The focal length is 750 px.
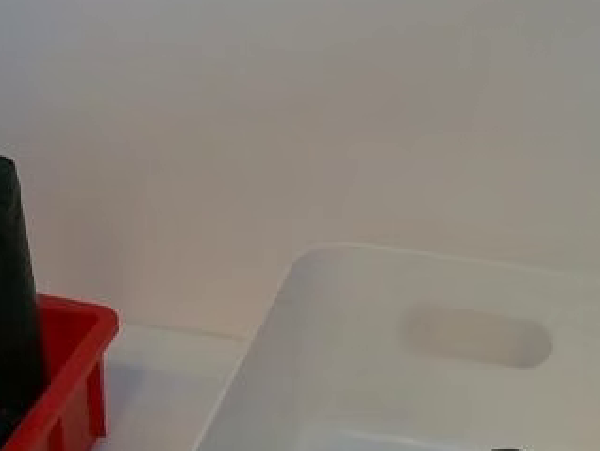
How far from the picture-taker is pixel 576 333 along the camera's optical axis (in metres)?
0.366

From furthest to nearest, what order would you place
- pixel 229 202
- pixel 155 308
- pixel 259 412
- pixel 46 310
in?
pixel 155 308 → pixel 229 202 → pixel 46 310 → pixel 259 412

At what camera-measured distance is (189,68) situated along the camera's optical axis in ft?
1.427

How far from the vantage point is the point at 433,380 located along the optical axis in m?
0.394

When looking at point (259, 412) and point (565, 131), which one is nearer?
point (259, 412)

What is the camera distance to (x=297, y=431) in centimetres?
39.3

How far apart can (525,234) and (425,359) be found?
107 mm

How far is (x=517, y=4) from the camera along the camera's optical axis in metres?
0.390

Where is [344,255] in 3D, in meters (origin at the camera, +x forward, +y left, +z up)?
(0.377, -0.023, -0.015)

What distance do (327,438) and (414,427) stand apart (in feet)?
0.158

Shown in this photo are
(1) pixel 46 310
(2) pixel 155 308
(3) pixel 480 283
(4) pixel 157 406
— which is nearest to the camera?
(3) pixel 480 283

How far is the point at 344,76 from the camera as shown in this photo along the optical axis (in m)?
0.421

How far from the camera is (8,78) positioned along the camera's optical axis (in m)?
0.457

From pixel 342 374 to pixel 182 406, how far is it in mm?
102

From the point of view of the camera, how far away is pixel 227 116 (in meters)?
0.443

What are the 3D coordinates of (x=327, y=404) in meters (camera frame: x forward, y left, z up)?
(0.405, -0.015, -0.099)

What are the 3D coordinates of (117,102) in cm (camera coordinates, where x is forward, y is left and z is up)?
(45.1, 10.9, 7.3)

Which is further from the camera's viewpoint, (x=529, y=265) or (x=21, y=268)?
(x=529, y=265)

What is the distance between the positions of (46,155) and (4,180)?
0.166 metres

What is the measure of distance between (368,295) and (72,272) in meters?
0.227

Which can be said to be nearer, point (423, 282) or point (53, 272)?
point (423, 282)

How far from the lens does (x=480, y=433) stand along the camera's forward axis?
397mm

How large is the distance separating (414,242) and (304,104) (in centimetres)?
10.7
